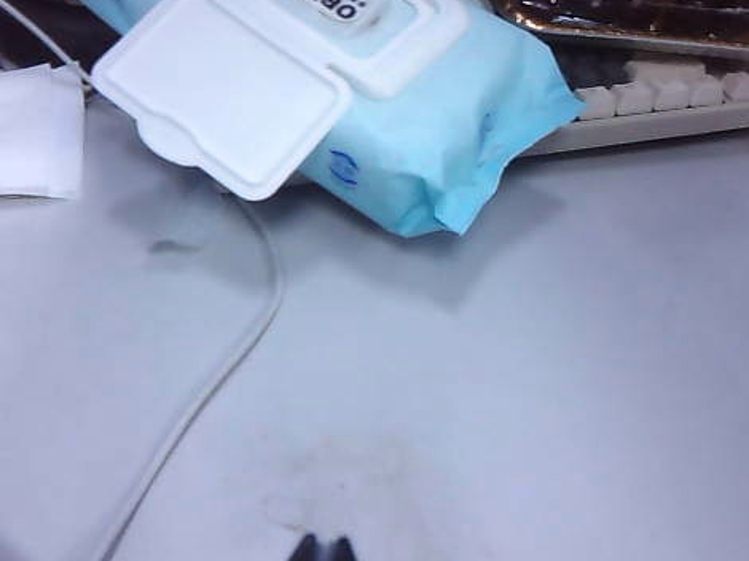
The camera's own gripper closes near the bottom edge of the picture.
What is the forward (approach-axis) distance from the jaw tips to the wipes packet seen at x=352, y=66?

The wipes packet seen at x=352, y=66 is 23.8 centimeters ahead.

